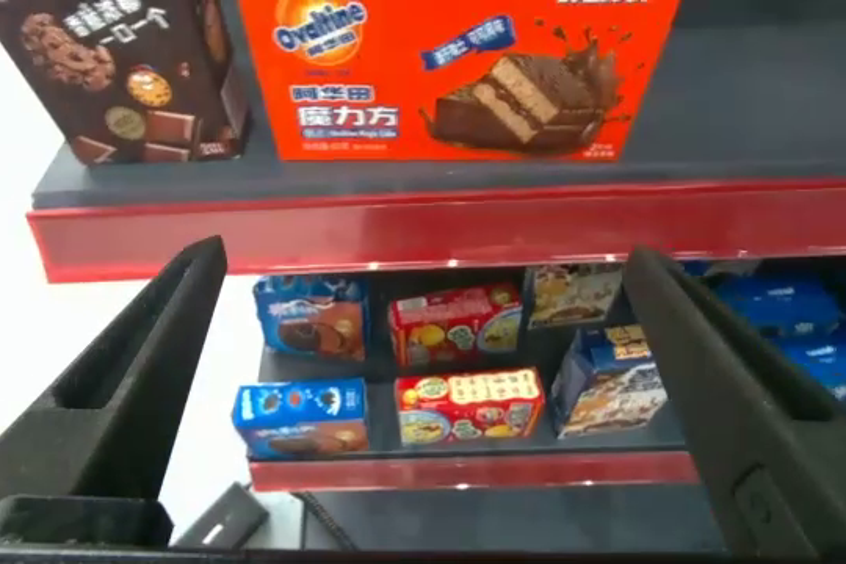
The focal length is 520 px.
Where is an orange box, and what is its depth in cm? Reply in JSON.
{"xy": [403, 79], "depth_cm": 20.8}
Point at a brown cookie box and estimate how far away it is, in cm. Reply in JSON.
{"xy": [121, 60], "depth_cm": 19.8}
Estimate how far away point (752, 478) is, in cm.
8.0
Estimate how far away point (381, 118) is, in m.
0.22
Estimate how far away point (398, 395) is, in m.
0.48
